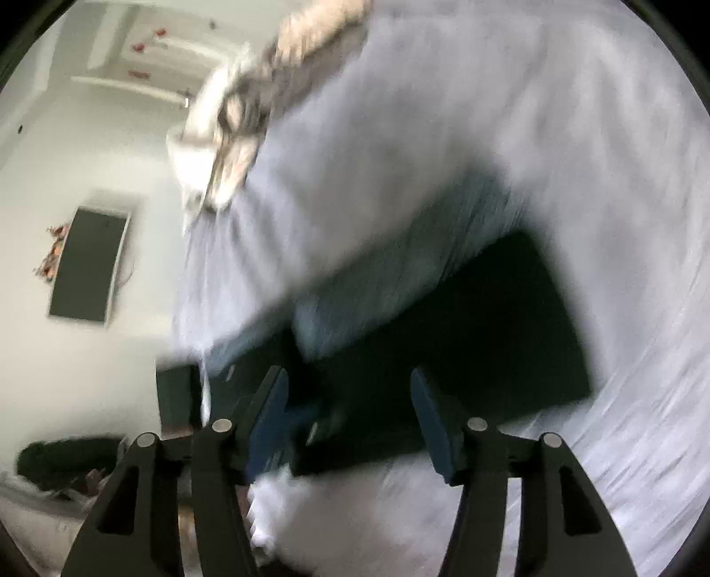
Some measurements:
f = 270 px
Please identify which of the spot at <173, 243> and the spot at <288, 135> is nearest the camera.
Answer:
the spot at <288, 135>
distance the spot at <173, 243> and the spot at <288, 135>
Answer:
approx. 128.8 centimeters
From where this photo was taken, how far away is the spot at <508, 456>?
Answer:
approx. 6.2 centimeters
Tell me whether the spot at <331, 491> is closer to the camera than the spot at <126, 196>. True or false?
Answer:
true
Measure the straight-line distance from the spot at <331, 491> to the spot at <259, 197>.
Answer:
approx. 44.3 centimeters
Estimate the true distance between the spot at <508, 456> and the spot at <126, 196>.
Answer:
approx. 188.6 centimeters
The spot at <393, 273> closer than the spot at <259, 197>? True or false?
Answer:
true
